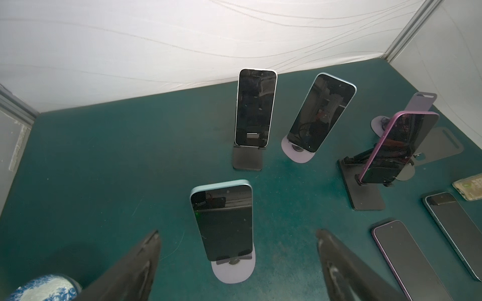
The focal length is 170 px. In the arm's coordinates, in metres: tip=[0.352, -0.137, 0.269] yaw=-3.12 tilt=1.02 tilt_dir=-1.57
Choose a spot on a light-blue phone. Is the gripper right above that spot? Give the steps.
Light-blue phone: pixel (221, 221)
Spot straight below the gripper: (232, 250)
Error right in the image ≈ -0.014 m
Error up in the image ≈ 0.028 m
Image right, in the arm's axes = (cos(yaw), sin(yaw)) = (cos(-3.12), sin(-3.12)) = (-1.000, -0.022)
Image up, in the arm's axes = (-sin(yaw), cos(yaw)) = (0.022, -1.000)
Move = error right * image right + error up * image up = -0.014 * (-1.000, -0.022) + 0.028 * (0.022, -1.000) = (0.015, -0.028) m
New position = tip + move = (0.352, -0.137) + (0.015, -0.028) = (0.367, -0.165) m
Length of the move = sqrt(0.015^2 + (-0.028)^2) = 0.032 m
Lined up (within 0.02 m)? 0.032 >= 0.02, so no
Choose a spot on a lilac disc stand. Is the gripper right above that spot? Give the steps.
Lilac disc stand: pixel (233, 272)
Spot straight below the gripper: (232, 250)
Error right in the image ≈ 0.004 m
Error up in the image ≈ -0.029 m
Image right, in the arm's axes = (cos(yaw), sin(yaw)) = (cos(-3.12), sin(-3.12)) = (-1.000, -0.022)
Image up, in the arm's axes = (-sin(yaw), cos(yaw)) = (0.022, -1.000)
Move = error right * image right + error up * image up = 0.004 * (-1.000, -0.022) + (-0.029) * (0.022, -1.000) = (-0.005, 0.029) m
New position = tip + move = (0.352, -0.137) + (-0.005, 0.029) = (0.347, -0.108) m
Length of the move = sqrt((-0.005)^2 + 0.029^2) = 0.029 m
Lined up (within 0.02 m)? 0.029 >= 0.02, so no
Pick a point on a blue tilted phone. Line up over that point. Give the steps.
Blue tilted phone: pixel (322, 111)
Spot straight below the gripper: (232, 250)
Error right in the image ≈ 0.172 m
Error up in the image ≈ 0.213 m
Image right, in the arm's axes = (cos(yaw), sin(yaw)) = (cos(-3.12), sin(-3.12)) = (-1.000, -0.022)
Image up, in the arm's axes = (-sin(yaw), cos(yaw)) = (0.022, -1.000)
Move = error right * image right + error up * image up = 0.172 * (-1.000, -0.022) + 0.213 * (0.022, -1.000) = (-0.167, -0.217) m
New position = tip + move = (0.352, -0.137) + (-0.167, -0.217) = (0.185, -0.354) m
Length of the move = sqrt((-0.167)^2 + (-0.217)^2) = 0.274 m
Already lined up (within 0.02 m)? 0.274 >= 0.02, so no
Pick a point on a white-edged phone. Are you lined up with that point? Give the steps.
White-edged phone: pixel (255, 106)
Spot straight below the gripper: (232, 250)
Error right in the image ≈ 0.044 m
Error up in the image ≈ 0.226 m
Image right, in the arm's axes = (cos(yaw), sin(yaw)) = (cos(-3.12), sin(-3.12)) = (-1.000, -0.022)
Image up, in the arm's axes = (-sin(yaw), cos(yaw)) = (0.022, -1.000)
Move = error right * image right + error up * image up = 0.044 * (-1.000, -0.022) + 0.226 * (0.022, -1.000) = (-0.039, -0.227) m
New position = tip + move = (0.352, -0.137) + (-0.039, -0.227) = (0.313, -0.364) m
Length of the move = sqrt((-0.039)^2 + (-0.227)^2) = 0.230 m
Lined up (within 0.02 m)? 0.230 >= 0.02, so no
